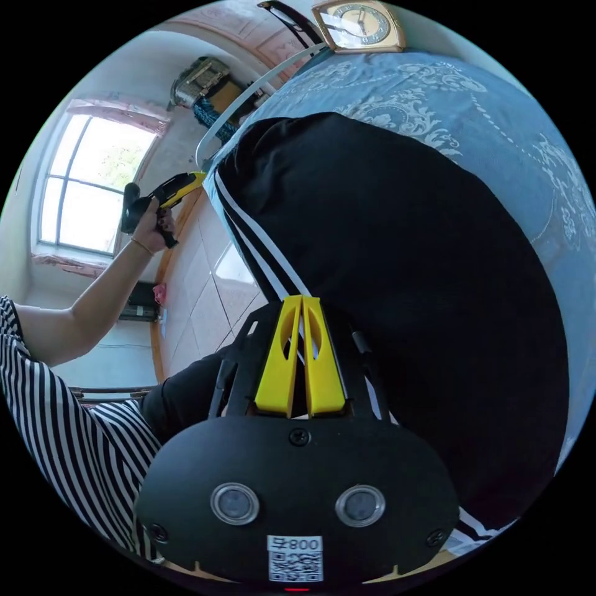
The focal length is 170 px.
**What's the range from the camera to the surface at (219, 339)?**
145.7 cm

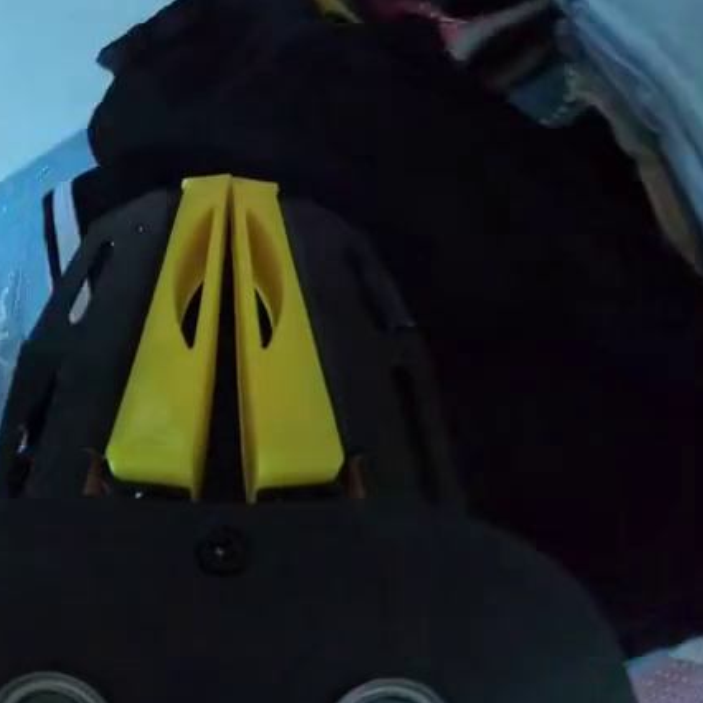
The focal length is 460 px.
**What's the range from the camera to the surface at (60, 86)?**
72.8 cm

